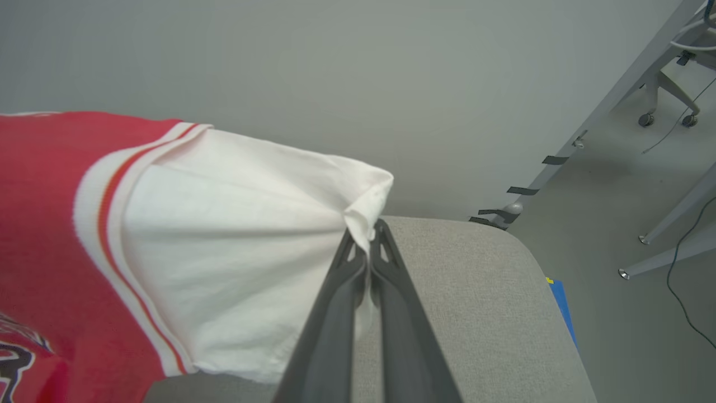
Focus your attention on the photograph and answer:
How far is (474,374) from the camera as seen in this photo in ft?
0.931

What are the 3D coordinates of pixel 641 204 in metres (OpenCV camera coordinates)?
(1.297, 0.020, 1.194)

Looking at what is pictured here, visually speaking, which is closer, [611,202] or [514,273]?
[514,273]

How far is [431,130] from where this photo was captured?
0.499m

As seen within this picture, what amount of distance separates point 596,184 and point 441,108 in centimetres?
126.8

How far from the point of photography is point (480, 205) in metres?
0.654

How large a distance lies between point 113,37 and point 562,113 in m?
0.719

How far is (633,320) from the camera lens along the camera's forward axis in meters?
0.770

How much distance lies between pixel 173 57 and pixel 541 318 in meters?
0.633

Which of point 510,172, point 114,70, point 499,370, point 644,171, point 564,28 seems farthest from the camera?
point 644,171

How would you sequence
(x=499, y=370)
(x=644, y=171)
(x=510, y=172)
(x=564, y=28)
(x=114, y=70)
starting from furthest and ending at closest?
(x=644, y=171), (x=510, y=172), (x=114, y=70), (x=564, y=28), (x=499, y=370)

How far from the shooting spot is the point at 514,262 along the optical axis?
1.298 ft

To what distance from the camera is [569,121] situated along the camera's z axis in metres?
0.474

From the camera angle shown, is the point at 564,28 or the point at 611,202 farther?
the point at 611,202

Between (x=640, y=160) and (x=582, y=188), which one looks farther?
(x=640, y=160)

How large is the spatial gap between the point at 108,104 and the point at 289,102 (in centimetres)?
33.0

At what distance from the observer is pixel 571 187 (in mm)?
1230

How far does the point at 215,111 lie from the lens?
478 mm

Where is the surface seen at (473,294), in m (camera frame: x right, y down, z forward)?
(0.147, 0.119, 0.344)

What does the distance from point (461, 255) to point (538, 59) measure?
30.7cm

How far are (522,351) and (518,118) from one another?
36.7cm

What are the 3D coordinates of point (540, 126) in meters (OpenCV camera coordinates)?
(0.330, -0.132, 0.485)

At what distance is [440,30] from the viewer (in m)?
0.368
